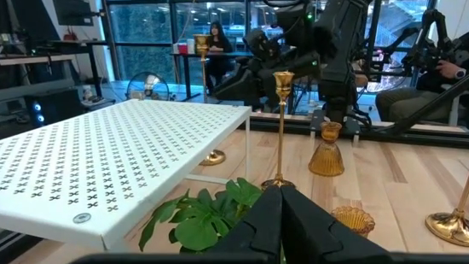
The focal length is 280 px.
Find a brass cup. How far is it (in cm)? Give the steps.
Location: (350, 215)
Endpoints: (338, 207), (372, 230)
Size in pixels = √((372 − 338)² + (230 − 207)²) = 41 px
Physical size ≈ 3.6 cm
Distance from the camera = focal length × physical size / size in pixels = 280 × 3.6 / 41 = 24.6 cm
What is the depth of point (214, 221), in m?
0.191
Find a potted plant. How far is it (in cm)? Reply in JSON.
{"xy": [205, 215], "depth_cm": 19.7}
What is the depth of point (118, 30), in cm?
391.3
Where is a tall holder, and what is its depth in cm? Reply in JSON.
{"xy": [448, 225], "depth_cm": 37.0}
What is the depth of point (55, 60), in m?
2.953
